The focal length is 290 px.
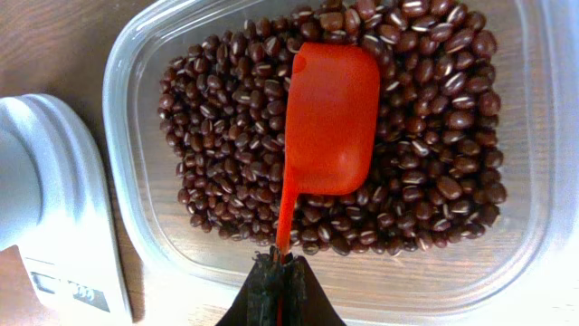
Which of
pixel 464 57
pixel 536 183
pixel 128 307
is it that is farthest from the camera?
pixel 128 307

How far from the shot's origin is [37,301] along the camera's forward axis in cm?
37.1

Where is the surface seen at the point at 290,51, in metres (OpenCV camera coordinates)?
(0.001, -0.043, 0.112)

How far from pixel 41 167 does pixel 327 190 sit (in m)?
0.250

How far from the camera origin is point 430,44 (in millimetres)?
97

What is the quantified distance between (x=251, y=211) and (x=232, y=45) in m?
0.073

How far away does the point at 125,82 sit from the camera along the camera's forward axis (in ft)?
0.413

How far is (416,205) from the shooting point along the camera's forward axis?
10.8cm

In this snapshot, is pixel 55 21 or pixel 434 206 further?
pixel 55 21

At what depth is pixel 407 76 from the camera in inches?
4.05

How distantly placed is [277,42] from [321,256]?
0.122m

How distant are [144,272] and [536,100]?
293 millimetres

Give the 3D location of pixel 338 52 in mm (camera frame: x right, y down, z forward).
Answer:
(18, -38, 103)

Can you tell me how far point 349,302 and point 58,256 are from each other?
278 millimetres

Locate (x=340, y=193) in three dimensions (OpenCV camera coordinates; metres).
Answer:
(0.020, 0.011, 0.108)

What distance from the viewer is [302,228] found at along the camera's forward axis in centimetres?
12.5

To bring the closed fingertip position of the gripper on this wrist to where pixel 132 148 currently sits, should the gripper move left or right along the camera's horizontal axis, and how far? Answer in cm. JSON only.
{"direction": "left", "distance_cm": 7.0}

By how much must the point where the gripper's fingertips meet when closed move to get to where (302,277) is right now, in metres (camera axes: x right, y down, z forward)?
(0.004, -0.006, -0.020)

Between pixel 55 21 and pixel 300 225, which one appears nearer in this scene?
pixel 300 225

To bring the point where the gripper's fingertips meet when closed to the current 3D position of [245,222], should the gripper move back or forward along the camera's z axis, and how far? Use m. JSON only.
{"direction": "forward", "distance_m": 0.049}

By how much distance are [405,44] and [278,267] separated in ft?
0.275

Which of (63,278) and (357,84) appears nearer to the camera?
(357,84)

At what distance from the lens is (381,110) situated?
10.9 centimetres

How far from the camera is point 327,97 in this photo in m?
0.102

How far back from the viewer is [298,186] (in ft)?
0.346

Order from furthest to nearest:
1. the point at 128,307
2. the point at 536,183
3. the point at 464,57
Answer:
the point at 128,307
the point at 536,183
the point at 464,57

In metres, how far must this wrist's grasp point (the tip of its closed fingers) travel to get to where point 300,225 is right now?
0.032
